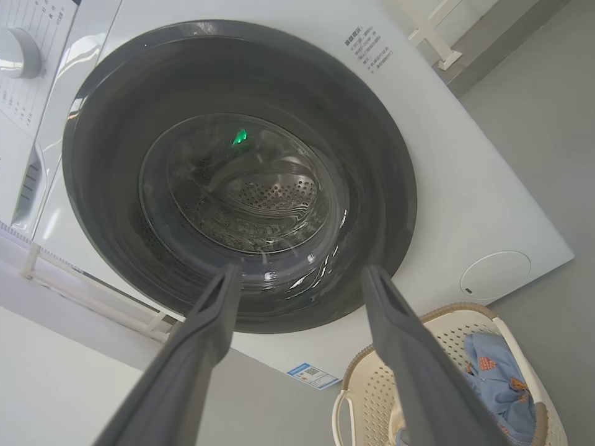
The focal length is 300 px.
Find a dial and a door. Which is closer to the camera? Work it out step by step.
Dial: at (15, 52), depth ≈ 31.7 cm
Door: at (102, 186), depth ≈ 40.0 cm
Compare the depths: 31.7 < 40.0
Closer to the camera: dial
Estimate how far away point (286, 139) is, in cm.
37.9
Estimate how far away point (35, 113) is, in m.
0.364
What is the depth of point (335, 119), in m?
0.321
